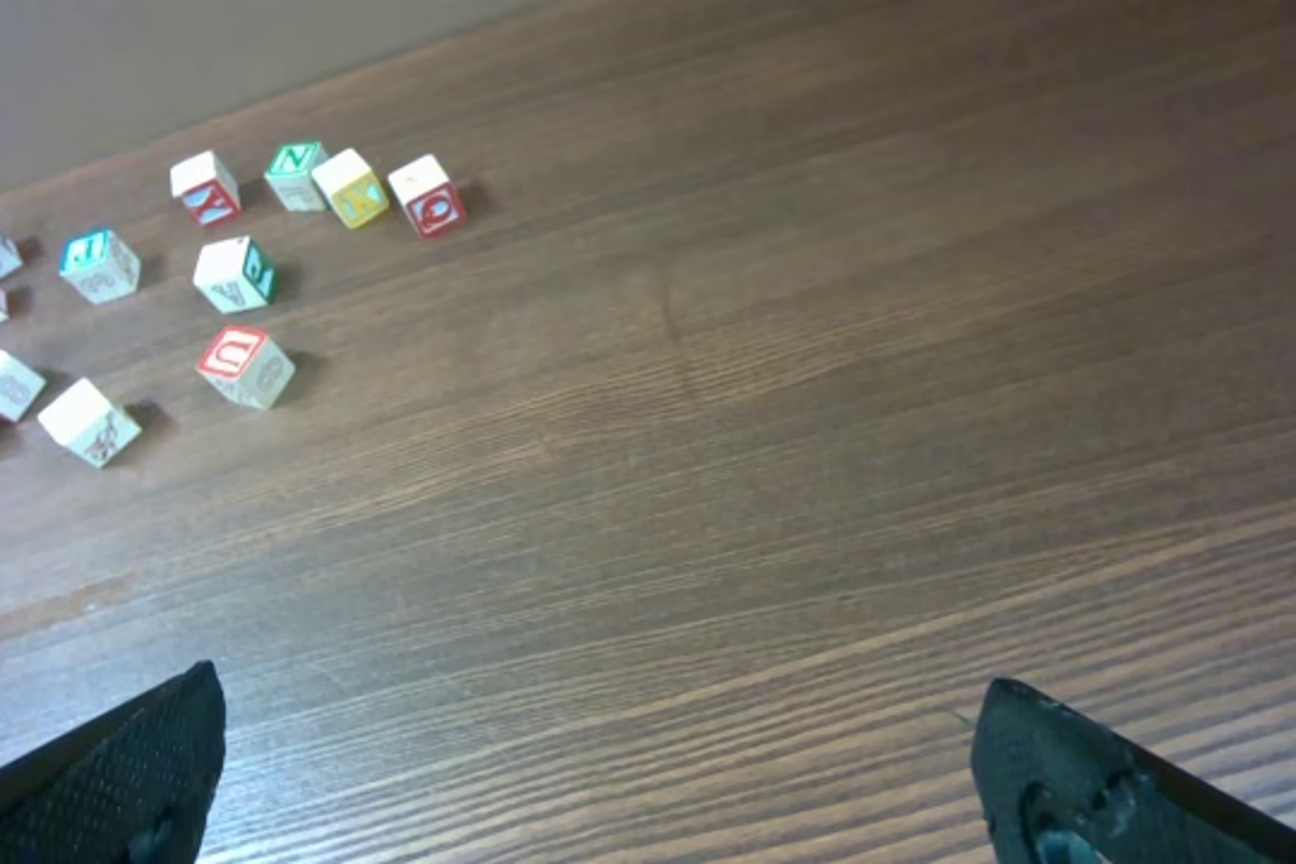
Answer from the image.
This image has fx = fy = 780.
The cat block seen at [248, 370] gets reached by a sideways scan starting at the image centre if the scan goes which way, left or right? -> Left
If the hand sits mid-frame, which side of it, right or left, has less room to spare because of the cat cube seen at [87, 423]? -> Left
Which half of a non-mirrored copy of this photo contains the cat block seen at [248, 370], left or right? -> Left
